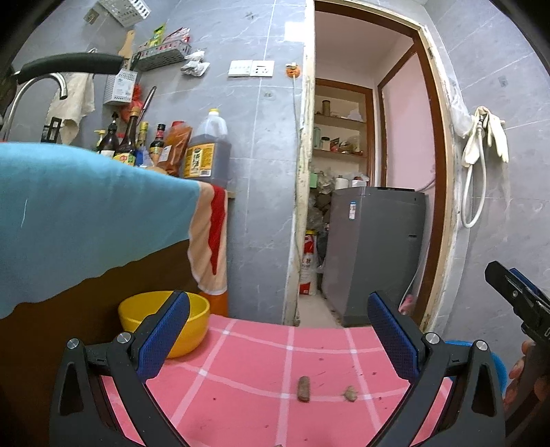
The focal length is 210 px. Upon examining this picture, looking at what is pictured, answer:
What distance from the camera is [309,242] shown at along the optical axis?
1.651 meters

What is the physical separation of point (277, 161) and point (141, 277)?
0.563 meters

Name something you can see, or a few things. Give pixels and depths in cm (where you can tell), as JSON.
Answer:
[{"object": "short cylinder", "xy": [303, 388], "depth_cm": 20.4}, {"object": "grey appliance", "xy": [374, 250], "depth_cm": 110.1}, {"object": "yellow bowl", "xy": [194, 329], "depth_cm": 23.0}, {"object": "blue towel", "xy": [86, 213]}, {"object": "pink checked tablecloth", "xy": [241, 347], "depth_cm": 28.6}]

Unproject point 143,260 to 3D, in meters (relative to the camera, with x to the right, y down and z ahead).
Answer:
(-0.192, 0.042, 0.262)

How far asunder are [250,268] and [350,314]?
2.568 ft

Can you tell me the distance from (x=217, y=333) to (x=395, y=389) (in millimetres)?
287

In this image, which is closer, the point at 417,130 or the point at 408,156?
the point at 417,130

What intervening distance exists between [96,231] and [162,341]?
0.466ft

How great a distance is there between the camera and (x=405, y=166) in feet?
4.503

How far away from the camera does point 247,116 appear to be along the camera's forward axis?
666mm

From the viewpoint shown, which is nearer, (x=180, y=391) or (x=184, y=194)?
(x=180, y=391)

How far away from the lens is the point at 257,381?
22.1 centimetres

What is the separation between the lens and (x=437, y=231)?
80.2cm

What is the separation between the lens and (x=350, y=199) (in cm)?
119.4

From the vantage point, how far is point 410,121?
3.995ft

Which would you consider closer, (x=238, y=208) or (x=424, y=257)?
(x=238, y=208)

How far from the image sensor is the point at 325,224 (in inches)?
65.21

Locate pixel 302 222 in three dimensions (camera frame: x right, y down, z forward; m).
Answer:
(0.091, -0.032, 0.725)
